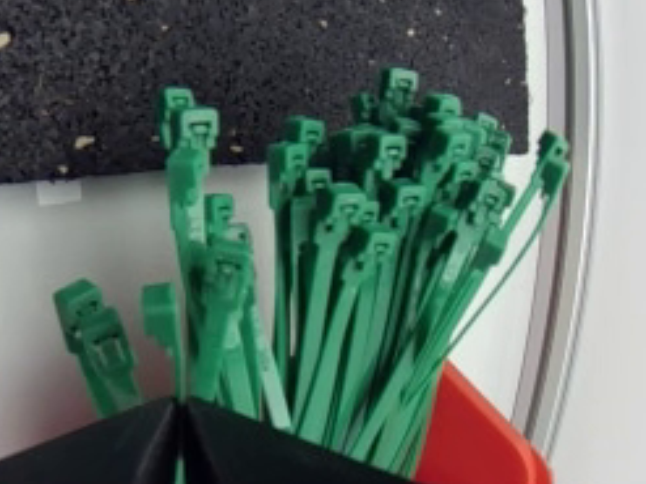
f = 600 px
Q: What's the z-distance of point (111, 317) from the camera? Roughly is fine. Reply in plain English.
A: Estimated at 10 cm.
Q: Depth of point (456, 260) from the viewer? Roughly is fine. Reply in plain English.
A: Estimated at 15 cm.
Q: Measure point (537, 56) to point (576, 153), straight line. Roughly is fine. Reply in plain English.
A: Around 8 cm, point to point.
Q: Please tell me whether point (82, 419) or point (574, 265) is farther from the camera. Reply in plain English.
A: Looks like point (574, 265).
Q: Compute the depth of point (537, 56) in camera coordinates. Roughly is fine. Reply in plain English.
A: It's roughly 43 cm from the lens.
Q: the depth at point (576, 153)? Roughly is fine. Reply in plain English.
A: Its depth is about 44 cm.
